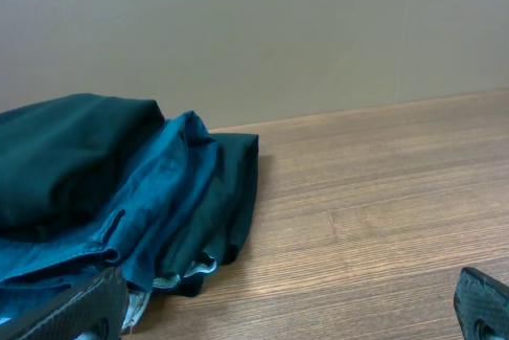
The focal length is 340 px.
Operator: Left or right of the gripper: the bright blue soft fabric garment at (14, 272)?
Robot: Left.
Operator: From the tips of the fingers, how far is it to the black fabric at (46, 152)?
Robot: Approx. 25.1cm.
Operator: Still short of the bright blue soft fabric garment at (14, 272) after the jaws advance 5.6cm straight ahead? Return a boolean.
Robot: True
